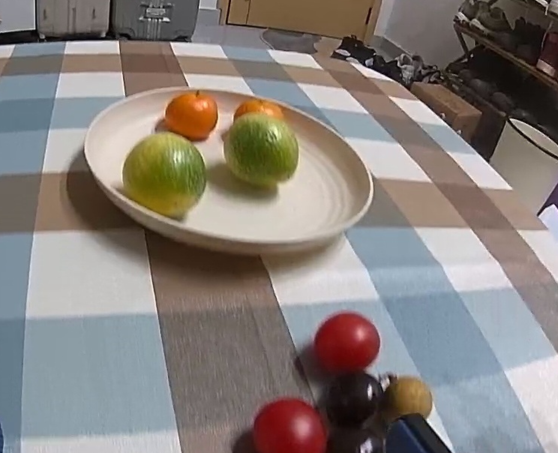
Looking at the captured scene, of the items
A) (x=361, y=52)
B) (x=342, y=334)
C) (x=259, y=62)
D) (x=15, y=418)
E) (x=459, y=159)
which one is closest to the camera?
(x=15, y=418)

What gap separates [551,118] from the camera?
56.27 inches

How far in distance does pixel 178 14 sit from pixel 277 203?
5.501ft

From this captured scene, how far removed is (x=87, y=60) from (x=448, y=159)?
406 mm

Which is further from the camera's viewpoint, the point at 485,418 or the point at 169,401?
the point at 485,418

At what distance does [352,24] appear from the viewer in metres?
2.560

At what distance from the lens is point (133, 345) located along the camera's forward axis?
0.661 feet

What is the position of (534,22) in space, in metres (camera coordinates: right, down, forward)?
(1.011, -0.793, 1.455)

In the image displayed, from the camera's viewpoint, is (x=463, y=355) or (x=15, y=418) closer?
(x=15, y=418)

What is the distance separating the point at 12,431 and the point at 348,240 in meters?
0.231

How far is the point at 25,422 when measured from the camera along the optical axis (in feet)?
0.509

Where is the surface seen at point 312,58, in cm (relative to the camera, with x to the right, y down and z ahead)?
(5.3, -23.7, 62.4)

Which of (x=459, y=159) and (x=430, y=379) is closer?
(x=430, y=379)

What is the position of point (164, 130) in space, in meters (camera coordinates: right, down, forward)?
(-0.088, -0.078, 0.354)

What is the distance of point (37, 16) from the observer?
151.6 cm

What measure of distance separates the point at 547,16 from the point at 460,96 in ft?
1.702

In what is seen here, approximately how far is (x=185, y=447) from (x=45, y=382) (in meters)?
0.068

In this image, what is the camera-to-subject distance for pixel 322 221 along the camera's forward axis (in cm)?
30.8

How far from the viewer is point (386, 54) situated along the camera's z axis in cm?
246.5

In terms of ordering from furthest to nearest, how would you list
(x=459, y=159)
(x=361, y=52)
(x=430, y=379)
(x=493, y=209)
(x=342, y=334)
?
(x=361, y=52) → (x=459, y=159) → (x=493, y=209) → (x=430, y=379) → (x=342, y=334)

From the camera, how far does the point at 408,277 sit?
29.4cm

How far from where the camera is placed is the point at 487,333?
273mm

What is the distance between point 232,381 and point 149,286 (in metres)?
0.069
